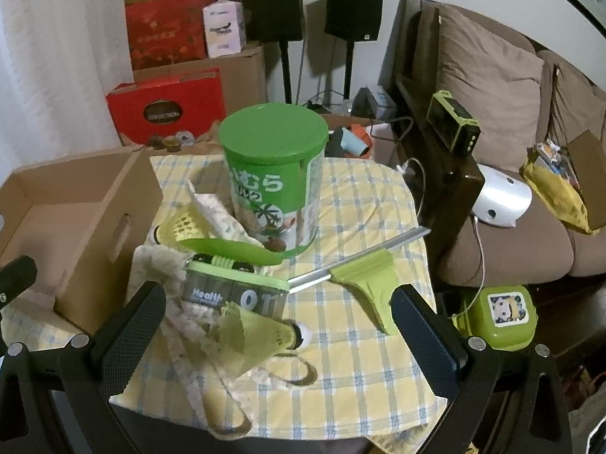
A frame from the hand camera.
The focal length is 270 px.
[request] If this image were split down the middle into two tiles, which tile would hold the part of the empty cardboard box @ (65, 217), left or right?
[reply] left
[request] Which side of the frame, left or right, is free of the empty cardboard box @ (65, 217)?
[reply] right
